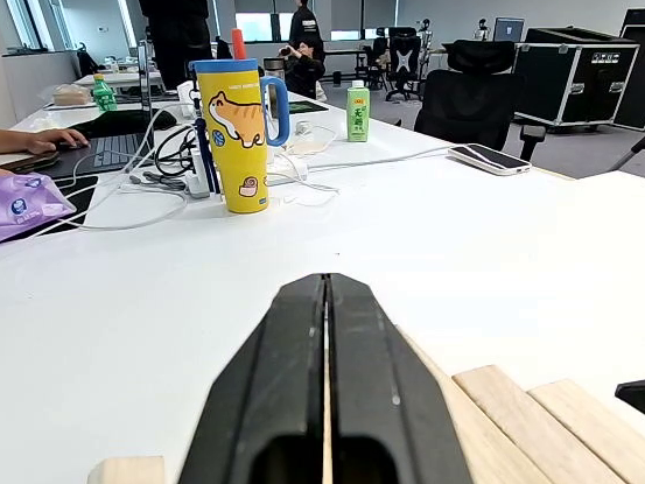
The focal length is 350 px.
The scene depth at the spot at (29, 471) is 202 mm.
The real-world distance between the spot at (29, 471) and the spot at (312, 215) is approximately 396 mm.
The range from the camera to the spot at (135, 211) is 546 mm.
The camera is separated from the spot at (528, 429) by 196 mm.
